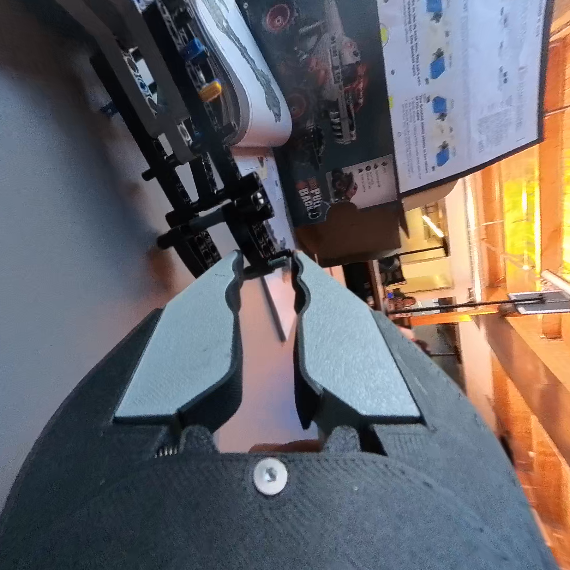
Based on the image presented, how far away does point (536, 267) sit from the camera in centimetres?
494.8

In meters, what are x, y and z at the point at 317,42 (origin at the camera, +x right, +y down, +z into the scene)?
(0.034, -0.259, 0.302)

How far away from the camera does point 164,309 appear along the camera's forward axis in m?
0.092

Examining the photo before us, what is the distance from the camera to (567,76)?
3.987 meters

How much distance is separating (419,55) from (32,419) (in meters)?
0.592

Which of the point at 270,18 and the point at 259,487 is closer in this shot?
the point at 259,487

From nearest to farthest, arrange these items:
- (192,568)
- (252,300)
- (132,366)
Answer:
(192,568), (132,366), (252,300)

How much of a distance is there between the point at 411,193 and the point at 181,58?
48.3 cm

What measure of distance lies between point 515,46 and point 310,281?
0.676 m

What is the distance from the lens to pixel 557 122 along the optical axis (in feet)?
14.130

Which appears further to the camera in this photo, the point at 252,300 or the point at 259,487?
the point at 252,300

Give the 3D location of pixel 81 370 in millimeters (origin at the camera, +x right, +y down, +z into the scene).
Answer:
(-78, 33, 104)

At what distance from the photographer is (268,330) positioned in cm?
27.0

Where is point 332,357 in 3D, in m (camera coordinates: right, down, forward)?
(0.013, 0.020, 0.079)

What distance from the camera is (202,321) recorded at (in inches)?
3.48

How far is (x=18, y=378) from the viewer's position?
0.282ft

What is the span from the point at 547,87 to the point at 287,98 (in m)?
5.861

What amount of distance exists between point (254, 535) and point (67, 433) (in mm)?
44

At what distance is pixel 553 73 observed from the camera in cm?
407.0

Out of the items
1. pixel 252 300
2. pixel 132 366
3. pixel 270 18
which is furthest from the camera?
pixel 270 18

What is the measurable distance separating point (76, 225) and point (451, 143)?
57.6 centimetres

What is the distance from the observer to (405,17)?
41.1 cm

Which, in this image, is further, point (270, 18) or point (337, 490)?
point (270, 18)
